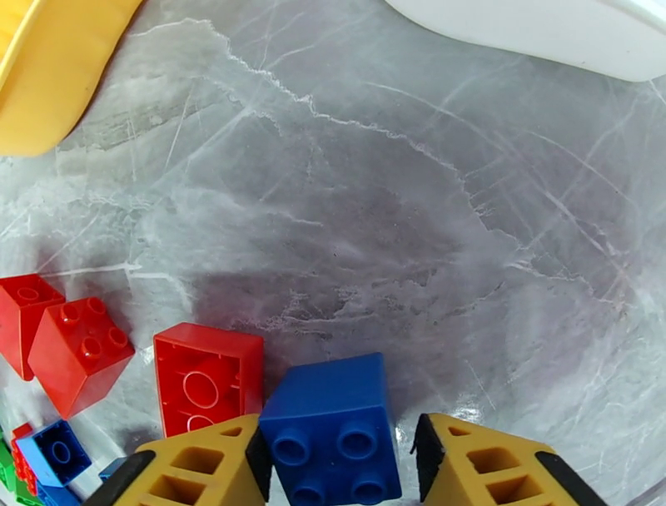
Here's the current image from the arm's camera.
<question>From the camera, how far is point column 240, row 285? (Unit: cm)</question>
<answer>11.5 cm.</answer>
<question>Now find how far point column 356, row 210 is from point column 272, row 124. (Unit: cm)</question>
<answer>4.1 cm.</answer>
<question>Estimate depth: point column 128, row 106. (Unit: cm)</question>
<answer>11.6 cm.</answer>
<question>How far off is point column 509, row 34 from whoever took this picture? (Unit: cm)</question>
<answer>8.3 cm.</answer>
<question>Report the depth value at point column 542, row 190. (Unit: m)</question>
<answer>0.104 m.</answer>
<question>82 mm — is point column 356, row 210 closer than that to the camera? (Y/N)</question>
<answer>N.</answer>
